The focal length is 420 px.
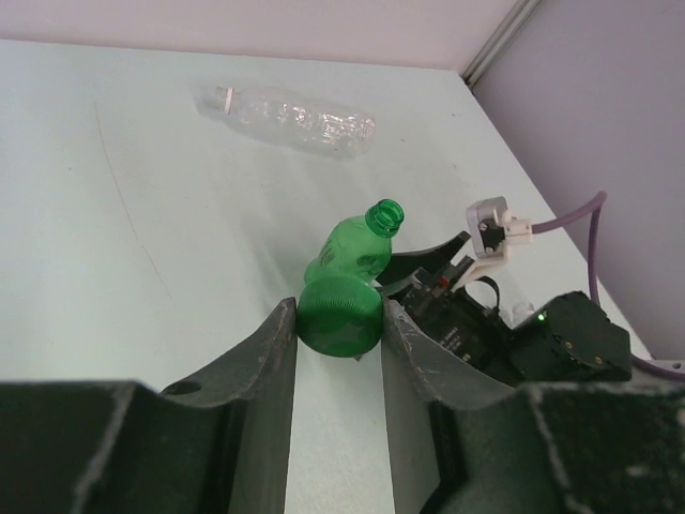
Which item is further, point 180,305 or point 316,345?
point 180,305

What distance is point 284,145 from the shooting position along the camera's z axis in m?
0.559

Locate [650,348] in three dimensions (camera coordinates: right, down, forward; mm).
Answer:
(533, 155, 725)

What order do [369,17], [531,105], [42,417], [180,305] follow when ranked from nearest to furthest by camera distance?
[42,417] < [180,305] < [369,17] < [531,105]

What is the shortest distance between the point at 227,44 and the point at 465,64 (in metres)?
0.515

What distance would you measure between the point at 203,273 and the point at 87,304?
106 millimetres

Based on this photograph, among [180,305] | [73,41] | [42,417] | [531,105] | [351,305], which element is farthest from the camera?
[531,105]

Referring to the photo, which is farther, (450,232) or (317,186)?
(450,232)

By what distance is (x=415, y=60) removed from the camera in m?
0.798

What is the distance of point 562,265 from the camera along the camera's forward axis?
68.8 cm

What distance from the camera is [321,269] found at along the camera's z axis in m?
0.420

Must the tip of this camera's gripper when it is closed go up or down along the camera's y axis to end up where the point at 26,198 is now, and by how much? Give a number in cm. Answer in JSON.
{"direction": "up", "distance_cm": 7.6}

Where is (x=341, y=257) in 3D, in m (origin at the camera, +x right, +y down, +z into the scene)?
(-0.004, -0.002, 0.386)

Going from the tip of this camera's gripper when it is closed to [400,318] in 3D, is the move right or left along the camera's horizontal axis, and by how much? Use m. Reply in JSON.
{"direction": "right", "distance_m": 0.019}

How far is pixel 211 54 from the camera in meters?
0.589

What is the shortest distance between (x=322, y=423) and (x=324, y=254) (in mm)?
163

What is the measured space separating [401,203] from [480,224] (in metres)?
0.284

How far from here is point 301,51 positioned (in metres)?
0.664

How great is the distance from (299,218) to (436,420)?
1.502ft

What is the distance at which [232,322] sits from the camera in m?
0.414

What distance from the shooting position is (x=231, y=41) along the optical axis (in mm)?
596

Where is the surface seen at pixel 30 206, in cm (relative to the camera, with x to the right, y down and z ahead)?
(-29.7, -5.1, 38.9)

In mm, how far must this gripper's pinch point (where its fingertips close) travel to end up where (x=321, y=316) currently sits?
15

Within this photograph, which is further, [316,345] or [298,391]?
[298,391]

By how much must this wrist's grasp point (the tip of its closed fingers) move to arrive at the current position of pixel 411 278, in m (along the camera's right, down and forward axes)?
(0.051, -0.003, 0.168)

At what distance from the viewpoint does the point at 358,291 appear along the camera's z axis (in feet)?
0.450

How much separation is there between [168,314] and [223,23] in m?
0.413
